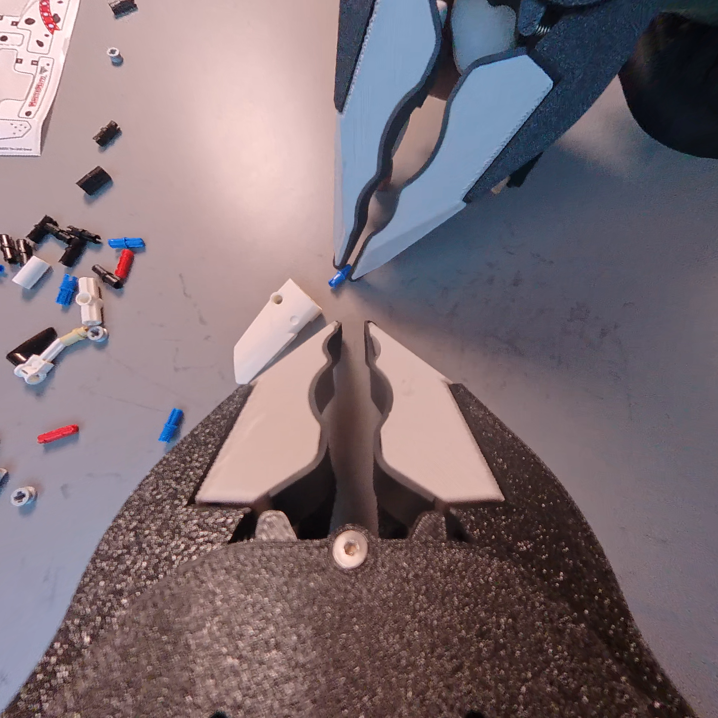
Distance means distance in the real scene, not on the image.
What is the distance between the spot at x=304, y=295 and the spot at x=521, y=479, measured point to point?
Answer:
0.115 m
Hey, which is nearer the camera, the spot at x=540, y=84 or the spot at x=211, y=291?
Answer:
The spot at x=540, y=84
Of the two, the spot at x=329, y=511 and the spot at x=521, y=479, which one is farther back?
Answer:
The spot at x=329, y=511
